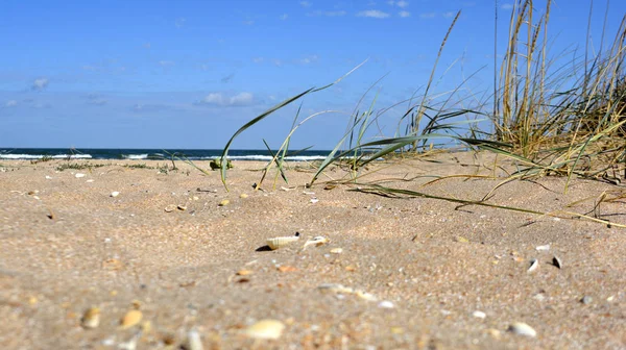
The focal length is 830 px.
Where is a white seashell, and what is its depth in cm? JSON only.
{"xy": [265, 329], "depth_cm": 56.8}
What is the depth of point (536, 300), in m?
0.73
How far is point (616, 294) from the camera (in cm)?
74.7
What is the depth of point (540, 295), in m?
0.74
